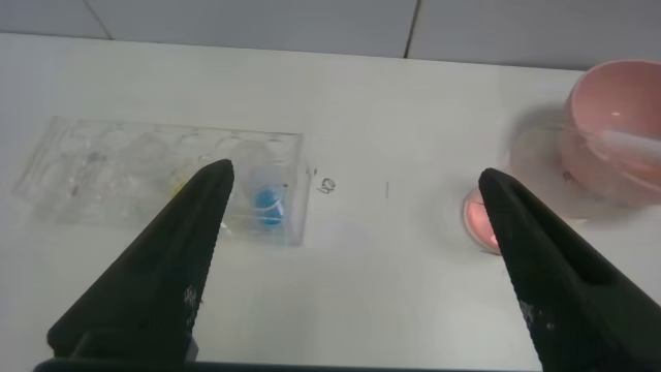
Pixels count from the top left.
the blue tube @ (271, 202) or pixel (403, 99) farther away: pixel (403, 99)
the pink bowl @ (620, 134) distance to camera: 35.8 cm
pixel (457, 117) observed depth: 39.3 cm
pixel (211, 236) distance from viewpoint: 9.7 cm
farther target (pixel (524, 269), pixel (102, 302)): pixel (524, 269)
sensor-to-pixel (527, 306) distance: 9.0 cm
